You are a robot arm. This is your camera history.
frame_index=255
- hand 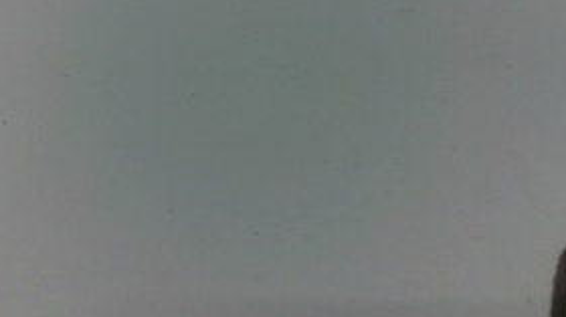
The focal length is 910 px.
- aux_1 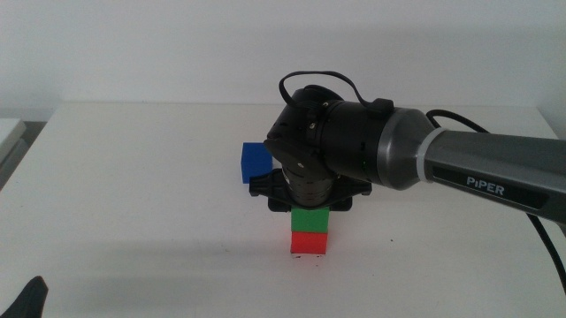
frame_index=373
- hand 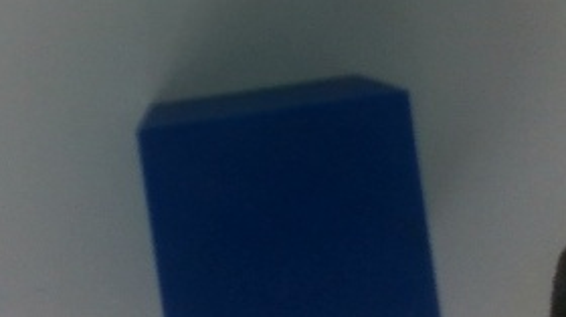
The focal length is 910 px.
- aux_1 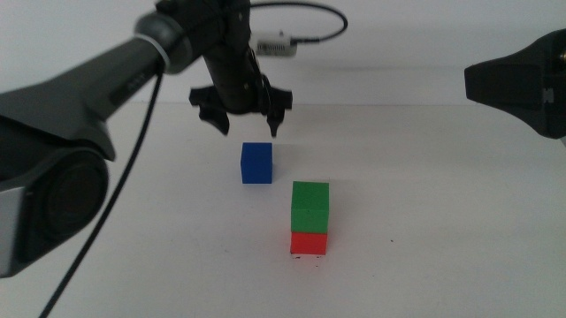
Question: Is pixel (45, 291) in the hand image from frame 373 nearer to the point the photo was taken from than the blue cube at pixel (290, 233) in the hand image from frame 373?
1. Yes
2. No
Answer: 2

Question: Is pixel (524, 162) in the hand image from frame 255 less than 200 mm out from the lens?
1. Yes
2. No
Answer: 2

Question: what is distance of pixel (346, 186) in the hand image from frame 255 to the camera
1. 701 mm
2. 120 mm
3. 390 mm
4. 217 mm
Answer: 3

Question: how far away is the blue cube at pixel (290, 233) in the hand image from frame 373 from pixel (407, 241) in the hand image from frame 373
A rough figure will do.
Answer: 21 mm

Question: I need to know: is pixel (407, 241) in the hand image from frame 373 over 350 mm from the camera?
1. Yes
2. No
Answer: 2

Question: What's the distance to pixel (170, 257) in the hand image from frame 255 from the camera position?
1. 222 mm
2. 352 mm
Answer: 2

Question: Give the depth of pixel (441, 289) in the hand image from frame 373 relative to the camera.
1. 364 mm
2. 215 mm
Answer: 2

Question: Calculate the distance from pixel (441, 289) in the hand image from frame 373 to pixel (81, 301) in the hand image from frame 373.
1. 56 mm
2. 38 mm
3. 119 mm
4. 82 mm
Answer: 4

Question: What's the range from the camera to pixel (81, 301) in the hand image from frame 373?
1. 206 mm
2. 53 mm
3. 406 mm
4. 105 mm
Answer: 1

